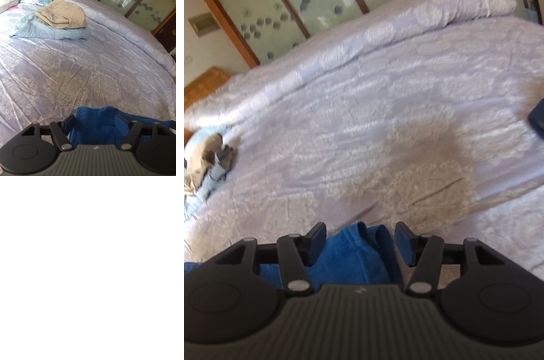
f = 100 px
<question>Checking: how far is the bed at [80, 67] from my camera right now? Reply in plain English.</question>
<answer>Looking through the camera, the bed at [80, 67] is about 274 millimeters away.</answer>
<question>Which one is deeper in the image, the rolled duvet at [141, 40] or the light blue blanket at [49, 31]? Reply in plain English.</question>
<answer>Of the light blue blanket at [49, 31] and the rolled duvet at [141, 40], the camera is farther from the rolled duvet.</answer>
<question>Estimate the camera's range to the beige garment at [62, 16]. Reply in plain English.</question>
<answer>The distance from the camera to the beige garment at [62, 16] is 285 millimeters.</answer>
<question>How far off is the surface at [64, 116] from whoever took this picture? Reply in plain English.</question>
<answer>The photo places the surface at [64, 116] at a depth of 180 millimeters.</answer>
<question>How far apart are the light blue blanket at [49, 31] and the beige garment at [62, 16] in real space, point to point? Reply in plain English.</question>
<answer>Going straight from the light blue blanket at [49, 31] to the beige garment at [62, 16] covers 77 millimeters.</answer>
<question>Which has the lower depth value, the surface at [78, 152] or the surface at [29, 122]? Reply in plain English.</question>
<answer>Of the two, the surface at [78, 152] and the surface at [29, 122], the one nearest the camera is the surface at [78, 152].</answer>
<question>Which has the lower depth value, the surface at [68, 13] or the surface at [18, 42]? Reply in plain English.</question>
<answer>Comparing the surface at [68, 13] and the surface at [18, 42], the smaller distance from the camera belongs to the surface at [18, 42].</answer>
<question>What's the distance to the surface at [26, 59] from the camera position? Reply in plain English.</question>
<answer>The estimated depth of the surface at [26, 59] from the camera is 210 millimeters.</answer>
